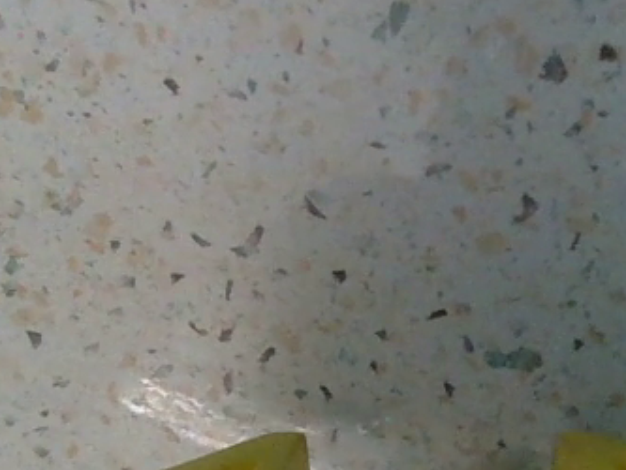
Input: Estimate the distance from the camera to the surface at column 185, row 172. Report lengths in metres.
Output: 0.100
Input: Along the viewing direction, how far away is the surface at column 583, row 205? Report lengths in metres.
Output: 0.088
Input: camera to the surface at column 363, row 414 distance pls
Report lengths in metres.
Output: 0.104
